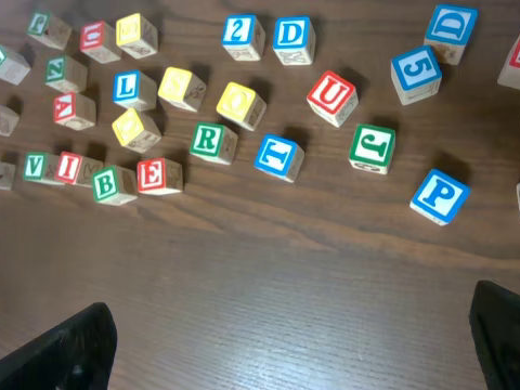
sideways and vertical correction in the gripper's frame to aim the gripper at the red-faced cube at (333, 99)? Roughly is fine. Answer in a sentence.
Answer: Shift 41 mm right and 22 mm up.
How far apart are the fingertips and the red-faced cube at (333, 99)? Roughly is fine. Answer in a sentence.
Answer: The red-faced cube at (333, 99) is 225 mm away.
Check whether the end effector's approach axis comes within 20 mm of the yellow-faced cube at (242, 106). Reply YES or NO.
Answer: NO
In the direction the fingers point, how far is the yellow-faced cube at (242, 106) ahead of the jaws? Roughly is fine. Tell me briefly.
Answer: 241 mm forward.
